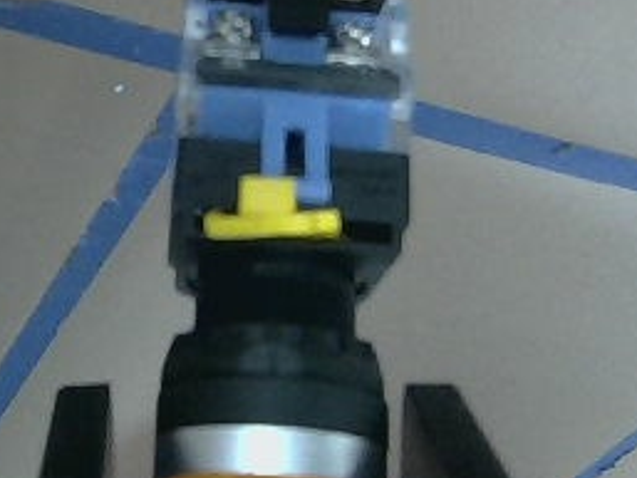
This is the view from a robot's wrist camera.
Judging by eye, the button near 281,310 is 5.5 inches from the camera.
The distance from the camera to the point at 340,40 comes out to 6.0 inches.
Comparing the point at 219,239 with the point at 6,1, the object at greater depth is the point at 6,1.
